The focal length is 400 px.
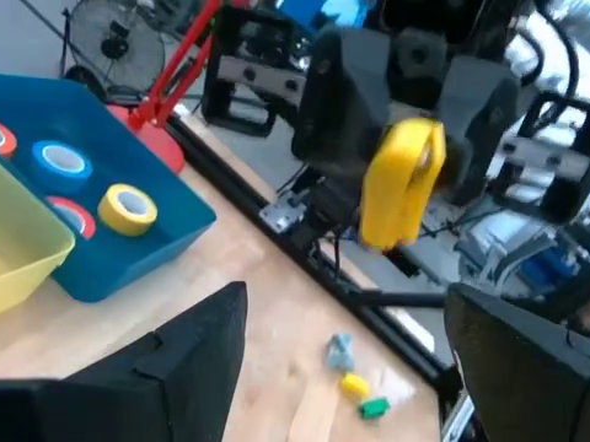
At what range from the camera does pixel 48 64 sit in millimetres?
2387

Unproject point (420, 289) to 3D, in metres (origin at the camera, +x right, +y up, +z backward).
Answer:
(0.313, -0.170, -0.977)

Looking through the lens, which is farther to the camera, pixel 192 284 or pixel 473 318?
pixel 192 284

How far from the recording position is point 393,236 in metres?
0.10

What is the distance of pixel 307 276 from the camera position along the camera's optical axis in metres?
0.67

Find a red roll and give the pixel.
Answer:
(75, 215)

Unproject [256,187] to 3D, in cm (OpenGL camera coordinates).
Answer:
(-7.5, 6.5, -77.8)

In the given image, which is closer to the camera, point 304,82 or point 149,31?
point 304,82

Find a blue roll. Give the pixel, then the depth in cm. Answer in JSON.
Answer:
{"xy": [62, 158], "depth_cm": 44.8}

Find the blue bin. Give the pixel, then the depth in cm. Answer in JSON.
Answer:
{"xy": [176, 227], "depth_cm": 51.2}

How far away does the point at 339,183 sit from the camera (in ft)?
2.09

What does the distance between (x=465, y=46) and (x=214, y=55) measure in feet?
0.39

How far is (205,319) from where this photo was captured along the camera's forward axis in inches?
3.20

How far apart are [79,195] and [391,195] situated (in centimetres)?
45.1

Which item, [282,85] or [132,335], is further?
[132,335]

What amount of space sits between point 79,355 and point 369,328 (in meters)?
0.47

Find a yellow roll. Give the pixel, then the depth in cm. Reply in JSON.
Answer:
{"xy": [128, 210], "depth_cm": 45.8}

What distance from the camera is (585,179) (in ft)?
0.57

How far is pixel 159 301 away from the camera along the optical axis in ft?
1.40

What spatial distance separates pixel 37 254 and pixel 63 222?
0.147 feet

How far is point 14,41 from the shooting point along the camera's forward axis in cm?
232.2
